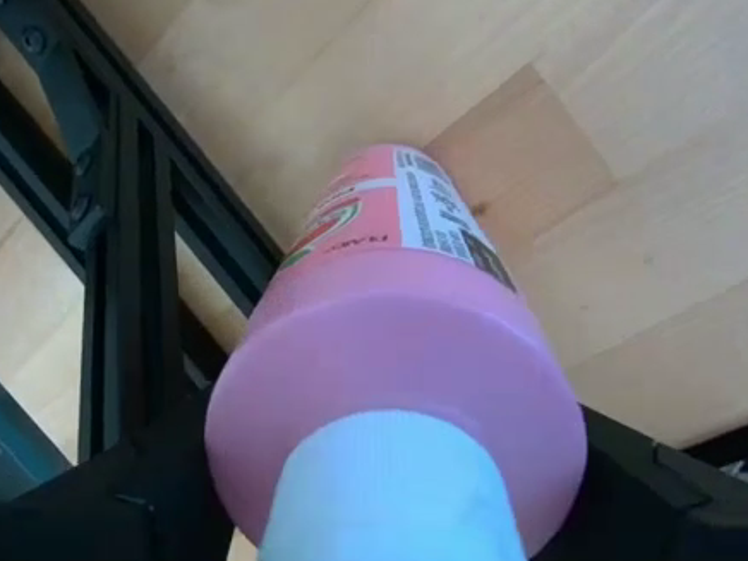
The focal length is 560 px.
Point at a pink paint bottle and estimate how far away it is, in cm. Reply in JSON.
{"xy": [395, 422], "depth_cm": 6.6}
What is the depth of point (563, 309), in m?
0.193
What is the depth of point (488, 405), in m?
0.068
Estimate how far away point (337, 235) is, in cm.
9.3
